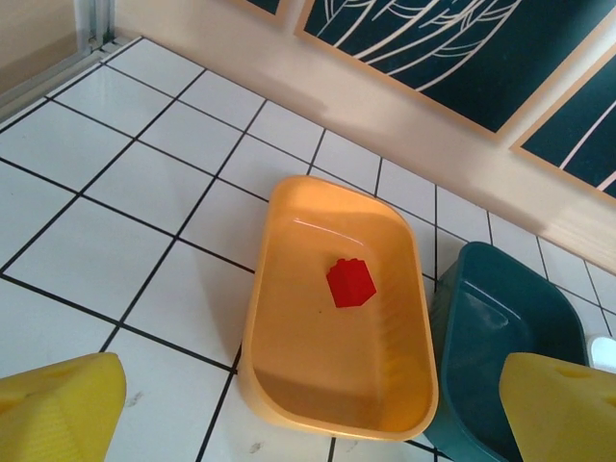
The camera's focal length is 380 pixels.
Compare the orange tub at column 318, row 366 with point column 101, row 415: which one is closer to the camera? Return JSON.
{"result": "point column 101, row 415"}

What distance separates point column 457, row 283 from the camera? Measure in cm. Return JSON.
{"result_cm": 39}

Point column 378, row 102: less than 30 cm from camera? Return JSON.
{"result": false}

